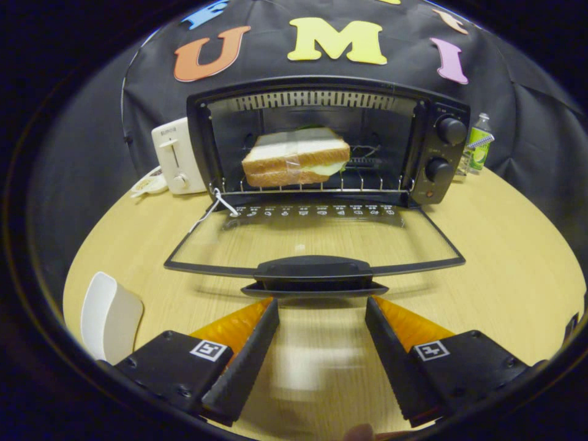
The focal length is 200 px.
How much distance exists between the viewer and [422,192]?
0.714ft

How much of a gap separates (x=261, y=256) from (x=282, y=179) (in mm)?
93

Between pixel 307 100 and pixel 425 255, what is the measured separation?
9.77 inches

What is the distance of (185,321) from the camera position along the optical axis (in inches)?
5.45

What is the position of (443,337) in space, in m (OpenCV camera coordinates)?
(0.074, 0.072, 0.062)

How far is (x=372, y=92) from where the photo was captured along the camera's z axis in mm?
150

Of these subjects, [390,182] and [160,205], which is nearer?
[390,182]

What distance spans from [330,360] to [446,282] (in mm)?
142

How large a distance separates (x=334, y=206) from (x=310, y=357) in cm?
21.9

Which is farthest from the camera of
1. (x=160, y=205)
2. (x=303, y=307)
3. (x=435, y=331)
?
(x=160, y=205)

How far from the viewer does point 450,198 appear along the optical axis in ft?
0.872

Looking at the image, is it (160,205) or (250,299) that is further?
(160,205)

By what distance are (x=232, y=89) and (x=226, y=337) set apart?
24.5 cm

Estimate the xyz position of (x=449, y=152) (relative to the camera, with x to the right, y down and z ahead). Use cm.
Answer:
(18.4, -10.0, 17.0)

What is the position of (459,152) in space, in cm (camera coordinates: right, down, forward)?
(20.0, -10.1, 16.5)

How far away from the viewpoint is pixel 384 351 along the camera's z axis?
0.079 metres

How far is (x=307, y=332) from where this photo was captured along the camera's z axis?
12.7 cm

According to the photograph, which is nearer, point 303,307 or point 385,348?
point 385,348

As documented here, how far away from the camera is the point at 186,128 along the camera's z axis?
9.69 inches

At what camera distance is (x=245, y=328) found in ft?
0.323

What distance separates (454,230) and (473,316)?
149 mm

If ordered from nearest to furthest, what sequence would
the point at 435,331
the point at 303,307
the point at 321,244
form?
1. the point at 435,331
2. the point at 303,307
3. the point at 321,244

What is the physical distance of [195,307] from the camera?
153 millimetres
